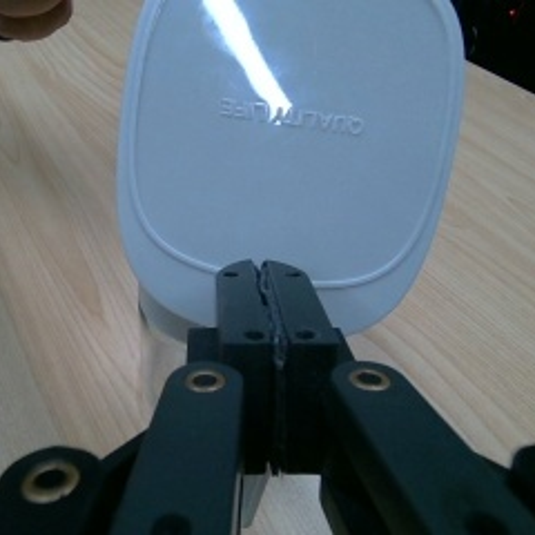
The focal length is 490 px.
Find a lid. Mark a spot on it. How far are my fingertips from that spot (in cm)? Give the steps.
Where the fingertips would meet: at (256, 295), depth ≈ 11.2 cm
Lid: at (293, 110), depth ≈ 12.4 cm
Ahead = object depth − fingertip depth = 12.4 − 11.2 = 1.2 cm
Right of the fingertips ≈ 1.0 cm
Down from the fingertips ≈ -4.7 cm
Straight-line distance = √(ahead² + right² + down²) = √(1.2² + 1.0² + (-4.7)²) = 5.0 cm
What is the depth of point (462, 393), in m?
0.229
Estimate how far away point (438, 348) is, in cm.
24.6
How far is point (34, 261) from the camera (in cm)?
26.2
